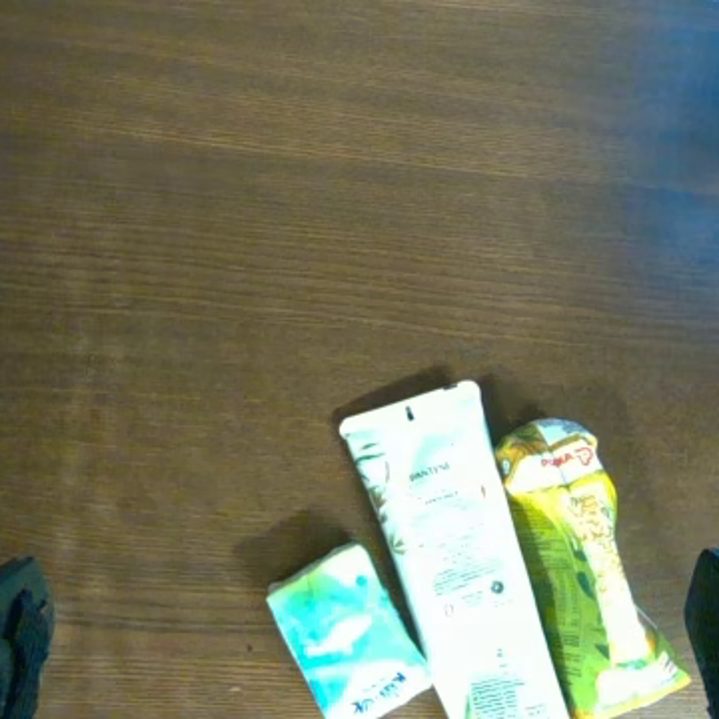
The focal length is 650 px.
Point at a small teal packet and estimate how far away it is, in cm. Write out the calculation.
Pixel: (360, 660)
Edges: (299, 664), (396, 613)
Size in the image = sqrt((396 - 299)^2 + (664 - 613)^2) = 110 px
Physical size: about 5.1 cm
Distance from the camera = focal length * physical size / size in the image = 650 * 5.1 / 110 = 30.1 cm
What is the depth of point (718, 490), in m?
0.37
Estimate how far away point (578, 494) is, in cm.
30.6
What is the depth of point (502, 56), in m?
0.42
